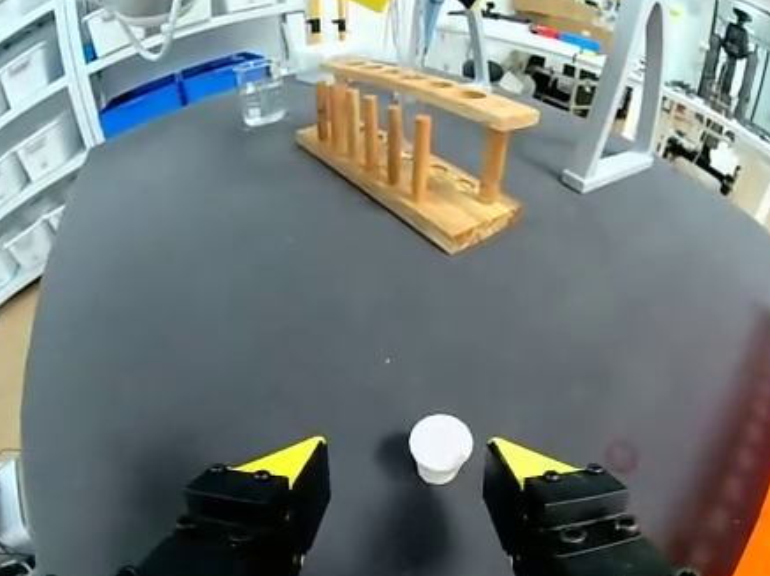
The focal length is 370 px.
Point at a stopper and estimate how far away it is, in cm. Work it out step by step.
Position in the image: (439, 446)
Edges: (417, 470), (463, 423)
Size in the image = sqrt((463 - 417)**2 + (470 - 423)**2) = 66 px
Actual size ~ 2.3 cm
Distance from the camera = focal length * actual size / size in the image = 370 * 2.3 / 66 = 12.9 cm
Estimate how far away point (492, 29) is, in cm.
176.9
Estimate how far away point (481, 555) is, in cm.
11.4
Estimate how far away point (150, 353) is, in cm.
17.4
